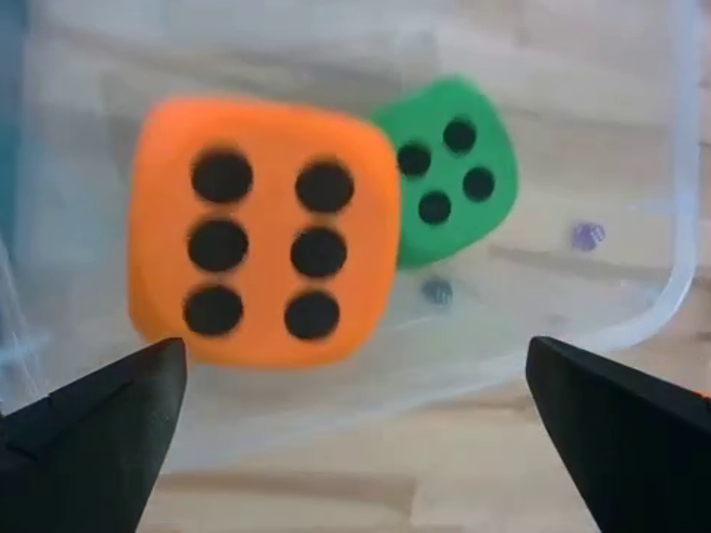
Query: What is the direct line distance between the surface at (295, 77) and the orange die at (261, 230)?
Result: Approx. 18.4cm.
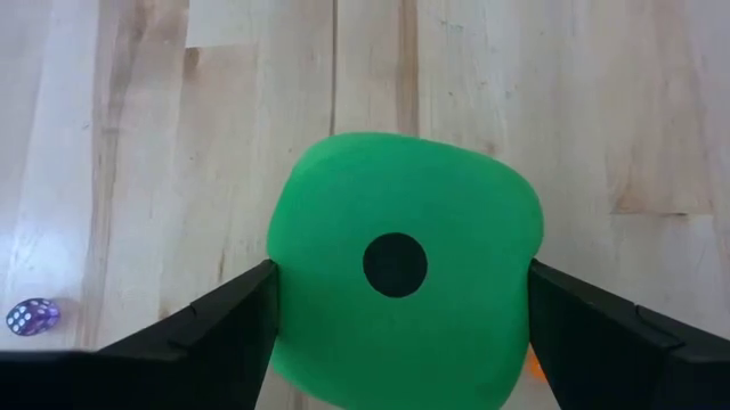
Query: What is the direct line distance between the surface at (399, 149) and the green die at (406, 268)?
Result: Approx. 3.3cm.
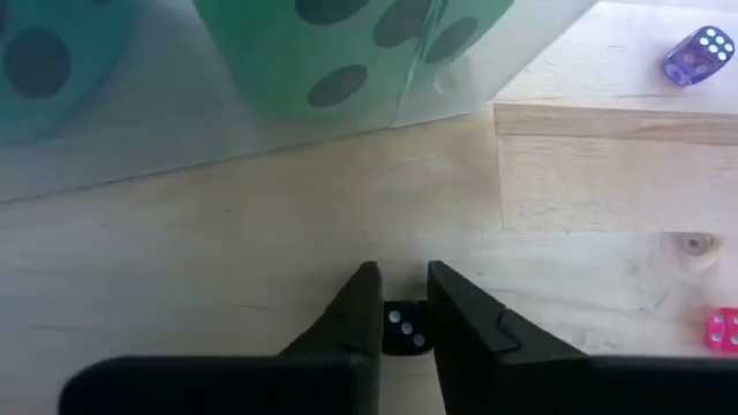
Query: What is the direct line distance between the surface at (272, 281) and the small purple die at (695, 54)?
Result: Approx. 15.7cm.
